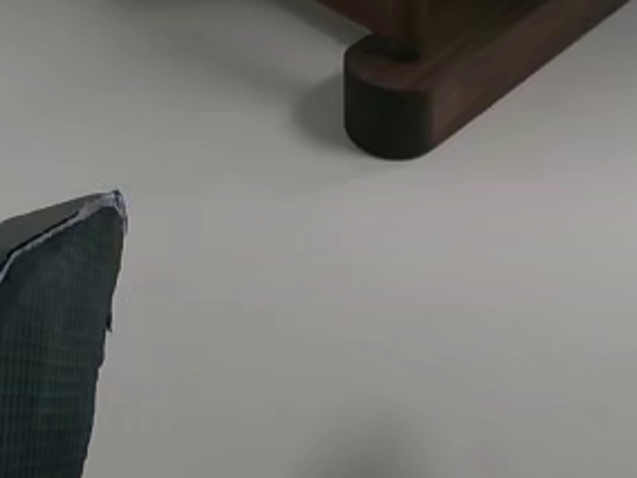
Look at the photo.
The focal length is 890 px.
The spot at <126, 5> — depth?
244mm
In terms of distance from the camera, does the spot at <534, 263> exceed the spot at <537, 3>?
no
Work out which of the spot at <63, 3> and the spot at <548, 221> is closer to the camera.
the spot at <548, 221>
